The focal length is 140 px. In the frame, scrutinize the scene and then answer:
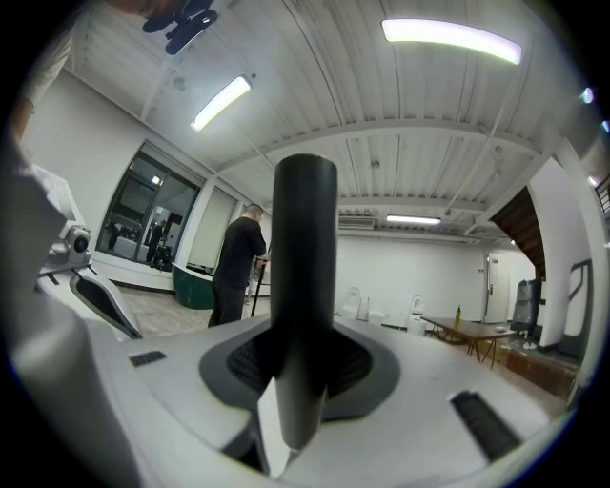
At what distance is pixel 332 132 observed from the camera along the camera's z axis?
5.341 ft

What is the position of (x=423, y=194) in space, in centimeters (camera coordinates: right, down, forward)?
(248.3, -96.4, 238.4)

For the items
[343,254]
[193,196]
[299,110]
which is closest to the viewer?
[299,110]

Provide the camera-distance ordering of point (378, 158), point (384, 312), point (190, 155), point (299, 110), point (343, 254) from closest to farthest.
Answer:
point (299, 110), point (378, 158), point (190, 155), point (384, 312), point (343, 254)

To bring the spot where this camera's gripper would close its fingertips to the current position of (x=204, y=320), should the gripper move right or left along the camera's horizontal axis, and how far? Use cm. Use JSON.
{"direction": "left", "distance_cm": 156.1}

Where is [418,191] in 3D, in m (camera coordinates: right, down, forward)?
(2.320, -1.014, 2.346)

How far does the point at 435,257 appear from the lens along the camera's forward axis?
3.26 m

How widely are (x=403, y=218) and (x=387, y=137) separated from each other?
1854mm

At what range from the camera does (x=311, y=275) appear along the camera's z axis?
6.6 cm

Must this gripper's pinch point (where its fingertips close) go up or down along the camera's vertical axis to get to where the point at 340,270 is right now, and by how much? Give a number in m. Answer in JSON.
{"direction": "down", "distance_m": 0.870}

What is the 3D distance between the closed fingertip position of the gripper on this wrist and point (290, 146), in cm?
237.5

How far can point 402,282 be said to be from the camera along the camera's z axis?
11.608 feet

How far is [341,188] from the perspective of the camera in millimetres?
3007

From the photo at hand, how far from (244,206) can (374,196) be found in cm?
358.1

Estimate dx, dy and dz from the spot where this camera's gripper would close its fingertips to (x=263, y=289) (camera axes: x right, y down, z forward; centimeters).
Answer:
(-138.2, 161.1, 465.6)

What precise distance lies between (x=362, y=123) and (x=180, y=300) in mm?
3996

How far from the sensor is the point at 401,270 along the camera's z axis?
364.4cm

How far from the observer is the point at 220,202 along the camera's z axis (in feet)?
11.30

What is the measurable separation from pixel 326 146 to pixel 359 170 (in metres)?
0.77

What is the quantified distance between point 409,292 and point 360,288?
1.41 m

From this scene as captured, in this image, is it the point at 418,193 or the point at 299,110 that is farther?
the point at 418,193

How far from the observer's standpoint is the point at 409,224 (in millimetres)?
3678

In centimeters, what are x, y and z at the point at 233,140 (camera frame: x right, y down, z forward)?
(-124.7, -181.4, 212.0)

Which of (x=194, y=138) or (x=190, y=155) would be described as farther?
(x=190, y=155)

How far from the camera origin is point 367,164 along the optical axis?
2.16m

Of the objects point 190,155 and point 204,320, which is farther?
point 190,155

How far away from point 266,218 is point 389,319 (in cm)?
495.5
